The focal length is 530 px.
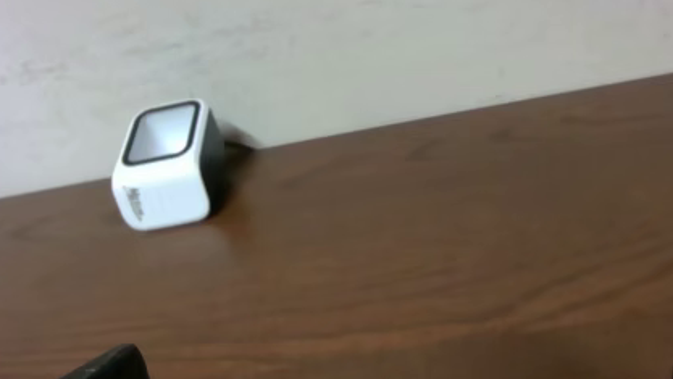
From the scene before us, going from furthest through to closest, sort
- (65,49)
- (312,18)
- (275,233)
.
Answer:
(65,49) → (312,18) → (275,233)

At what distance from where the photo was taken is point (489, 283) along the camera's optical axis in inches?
13.35

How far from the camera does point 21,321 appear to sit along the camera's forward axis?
17.82 inches

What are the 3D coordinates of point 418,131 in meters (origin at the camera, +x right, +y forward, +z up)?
(0.092, 0.570, 0.064)

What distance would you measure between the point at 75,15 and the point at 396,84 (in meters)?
0.35

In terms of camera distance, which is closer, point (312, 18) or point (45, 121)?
point (312, 18)

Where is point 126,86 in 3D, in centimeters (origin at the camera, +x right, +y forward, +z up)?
(-23.3, 62.2, 11.6)

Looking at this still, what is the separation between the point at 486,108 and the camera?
1.894ft

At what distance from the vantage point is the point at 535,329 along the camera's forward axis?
295 mm

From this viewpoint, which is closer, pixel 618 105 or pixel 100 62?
pixel 618 105

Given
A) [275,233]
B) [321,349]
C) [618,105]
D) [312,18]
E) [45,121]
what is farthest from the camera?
[45,121]

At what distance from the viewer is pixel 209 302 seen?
16.01 inches

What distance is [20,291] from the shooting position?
1.630ft

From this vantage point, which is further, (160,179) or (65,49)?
(65,49)

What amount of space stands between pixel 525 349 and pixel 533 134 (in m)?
0.27

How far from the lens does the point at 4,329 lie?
1.476 ft

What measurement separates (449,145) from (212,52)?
27.8 centimetres

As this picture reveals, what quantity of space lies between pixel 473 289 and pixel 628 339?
0.10 meters

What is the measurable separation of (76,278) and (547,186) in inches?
16.43

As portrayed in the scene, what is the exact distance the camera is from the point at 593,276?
0.32 m

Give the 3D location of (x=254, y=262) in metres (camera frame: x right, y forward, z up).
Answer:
(-0.065, 0.438, -0.059)

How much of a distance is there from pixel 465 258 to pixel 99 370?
1.016ft

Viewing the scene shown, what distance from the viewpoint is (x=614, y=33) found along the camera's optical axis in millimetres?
533
